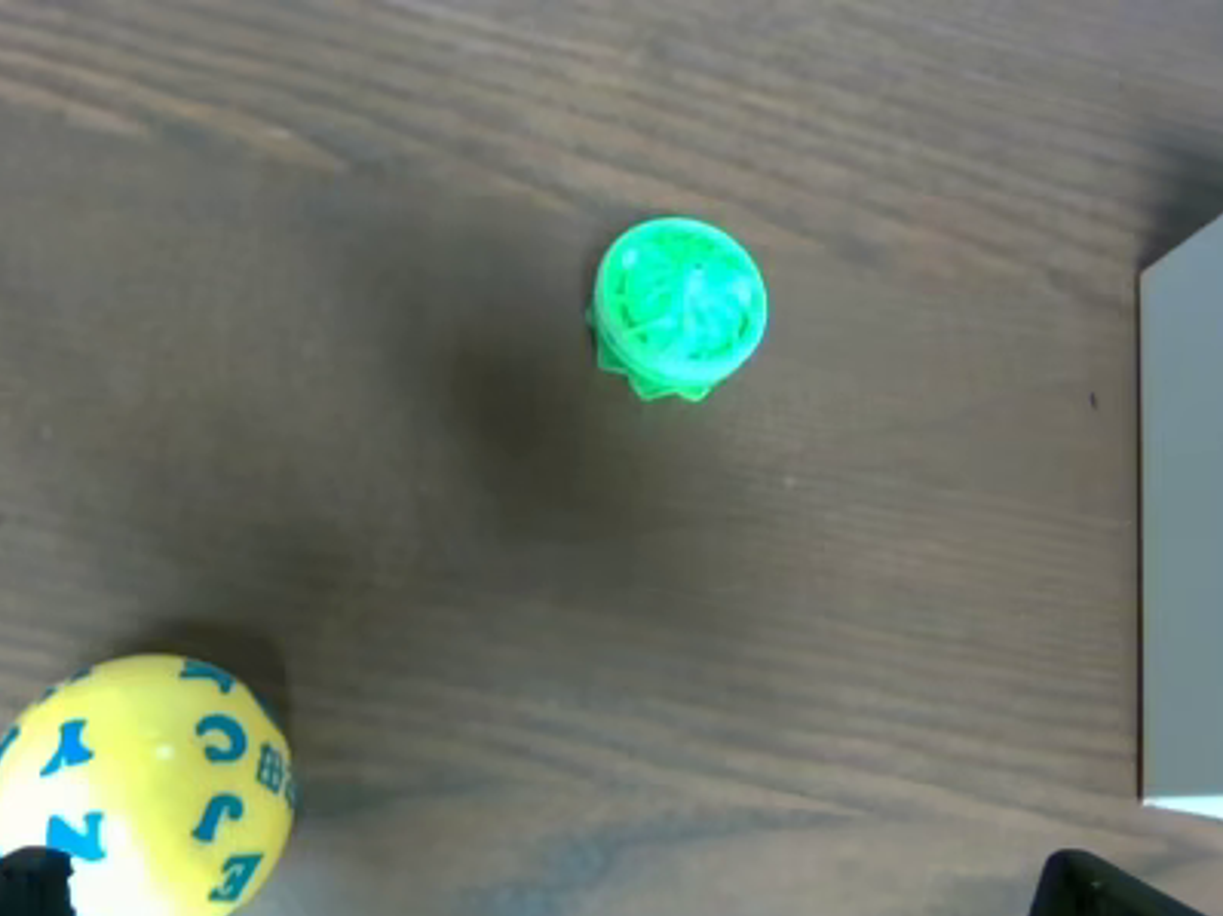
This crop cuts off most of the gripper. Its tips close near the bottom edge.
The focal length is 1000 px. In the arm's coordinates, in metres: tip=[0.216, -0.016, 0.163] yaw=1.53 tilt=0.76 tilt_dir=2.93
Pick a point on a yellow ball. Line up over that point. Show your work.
Yellow ball: pixel (139, 770)
Spot straight below the gripper: (418, 867)
Error right in the picture ≈ -0.061 m
Error up in the picture ≈ 0.019 m
Picture right, in the arm's axes = (cos(yaw), sin(yaw)) = (cos(1.53), sin(1.53)) = (0.041, 0.999)
Picture up, in the arm's axes = (-sin(yaw), cos(yaw)) = (-0.999, 0.041)
Move = error right × picture right + error up × picture up = -0.061 × (0.041, 0.999) + 0.019 × (-0.999, 0.041) = (-0.021, -0.060) m
Target = tip + move = (0.216, -0.016) + (-0.021, -0.060) = (0.195, -0.076) m
Distance to move = √((-0.021)² + (-0.060)²) = 0.064 m
Lined up before the move (within 0.02 m)? 0.064 ≥ 0.02, so no
